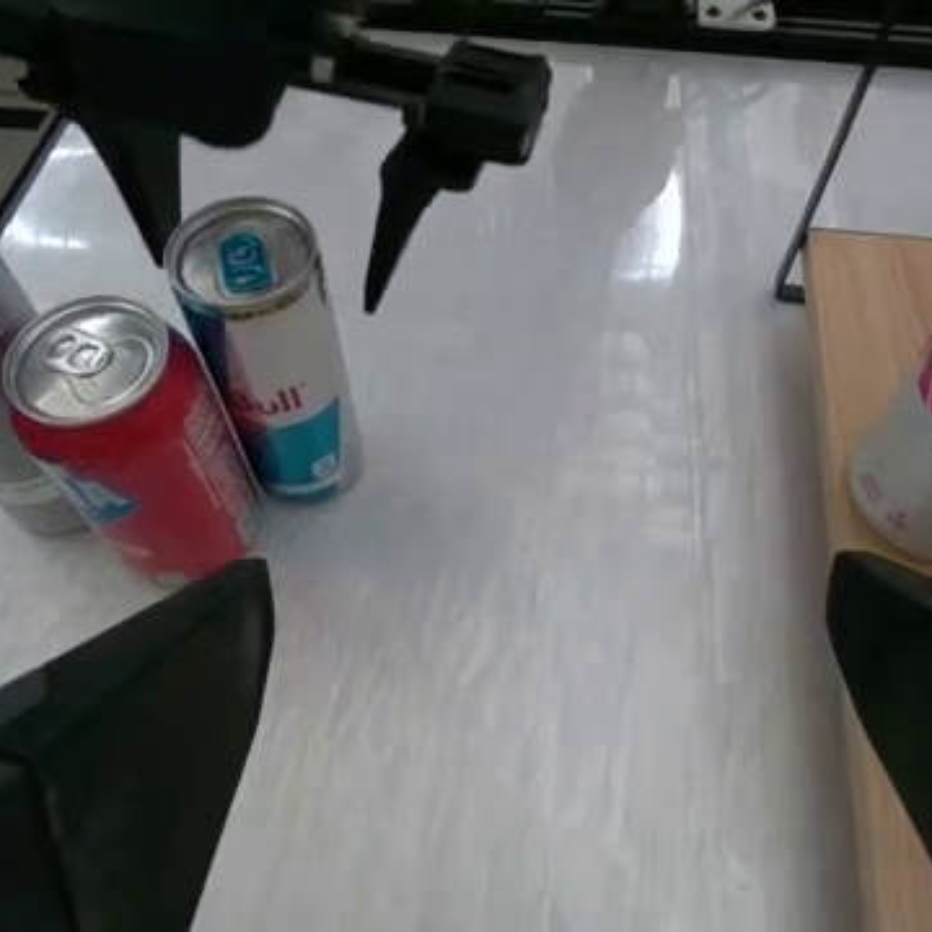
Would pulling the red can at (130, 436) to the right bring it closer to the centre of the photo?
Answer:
yes
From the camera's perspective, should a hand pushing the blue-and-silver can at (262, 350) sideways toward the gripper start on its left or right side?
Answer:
left
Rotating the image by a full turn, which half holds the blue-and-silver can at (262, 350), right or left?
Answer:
left
